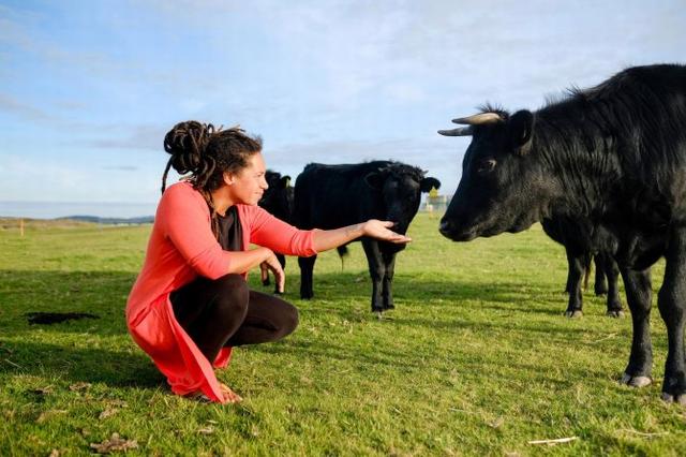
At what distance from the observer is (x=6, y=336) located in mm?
6422

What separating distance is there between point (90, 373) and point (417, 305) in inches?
197

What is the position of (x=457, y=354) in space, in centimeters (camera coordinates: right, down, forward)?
(111, 122, 564)

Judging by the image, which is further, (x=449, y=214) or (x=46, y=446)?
(x=449, y=214)

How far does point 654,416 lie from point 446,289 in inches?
256

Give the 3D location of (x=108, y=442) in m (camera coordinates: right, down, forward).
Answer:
(-1.34, 1.23, 3.34)

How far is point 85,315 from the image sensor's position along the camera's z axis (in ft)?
25.2

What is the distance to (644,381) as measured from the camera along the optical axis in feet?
14.9

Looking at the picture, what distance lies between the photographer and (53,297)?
9.55 meters

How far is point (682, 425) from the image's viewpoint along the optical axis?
365 cm

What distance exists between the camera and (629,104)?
471 cm

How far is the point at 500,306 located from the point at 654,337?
2478 millimetres

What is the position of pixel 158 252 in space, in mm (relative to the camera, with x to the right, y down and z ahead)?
(-1321, 172, 4160)

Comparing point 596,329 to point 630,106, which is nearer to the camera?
point 630,106

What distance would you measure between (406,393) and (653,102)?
302 cm

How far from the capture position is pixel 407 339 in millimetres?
6387

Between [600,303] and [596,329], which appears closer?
[596,329]

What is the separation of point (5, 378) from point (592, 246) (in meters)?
5.01

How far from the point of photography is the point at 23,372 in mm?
4875

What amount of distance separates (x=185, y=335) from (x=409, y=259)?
13.4m

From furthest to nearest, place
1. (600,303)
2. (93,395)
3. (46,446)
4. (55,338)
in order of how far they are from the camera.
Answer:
(600,303) > (55,338) > (93,395) > (46,446)

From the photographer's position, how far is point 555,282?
36.5 feet

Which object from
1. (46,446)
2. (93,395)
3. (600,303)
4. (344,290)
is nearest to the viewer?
(46,446)
